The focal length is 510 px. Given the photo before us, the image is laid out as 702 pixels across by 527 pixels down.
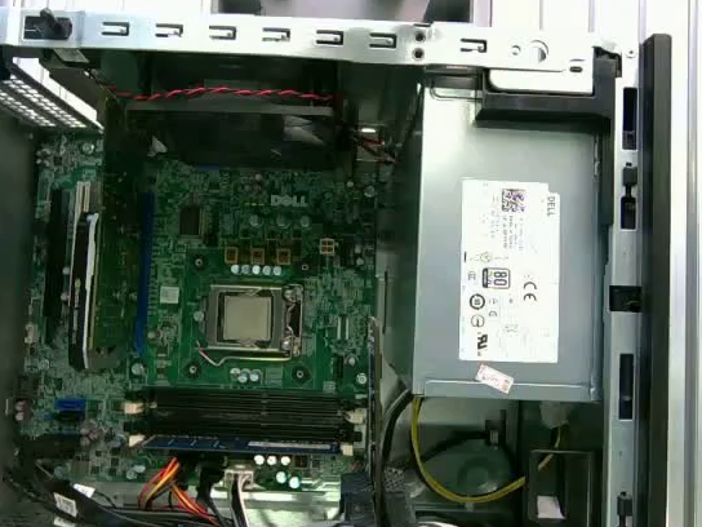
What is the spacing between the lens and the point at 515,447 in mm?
363

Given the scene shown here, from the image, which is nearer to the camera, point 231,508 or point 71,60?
point 71,60

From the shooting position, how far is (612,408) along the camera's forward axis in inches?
8.21

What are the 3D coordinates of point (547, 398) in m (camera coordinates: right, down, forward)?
(0.084, 0.058, 0.218)

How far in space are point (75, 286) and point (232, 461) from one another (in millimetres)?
152

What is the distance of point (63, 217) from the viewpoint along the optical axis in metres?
0.353

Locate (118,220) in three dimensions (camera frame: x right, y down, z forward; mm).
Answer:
(-142, -26, 309)

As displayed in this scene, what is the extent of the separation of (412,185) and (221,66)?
0.102m

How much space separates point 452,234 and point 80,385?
0.921 feet

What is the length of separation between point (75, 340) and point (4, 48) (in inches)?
5.95

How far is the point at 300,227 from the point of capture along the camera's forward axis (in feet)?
1.192

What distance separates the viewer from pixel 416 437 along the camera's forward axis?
0.330m

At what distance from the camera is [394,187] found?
34.6 cm

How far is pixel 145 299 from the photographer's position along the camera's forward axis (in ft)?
1.150

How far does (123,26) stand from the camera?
8.21 inches

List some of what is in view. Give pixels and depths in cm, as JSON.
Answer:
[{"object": "CPU socket", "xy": [250, 320], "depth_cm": 35.1}, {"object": "ram", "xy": [240, 439], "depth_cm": 34.0}]

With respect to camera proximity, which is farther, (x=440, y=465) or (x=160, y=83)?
(x=440, y=465)

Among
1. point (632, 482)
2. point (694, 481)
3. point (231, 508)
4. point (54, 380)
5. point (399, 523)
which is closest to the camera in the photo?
point (399, 523)
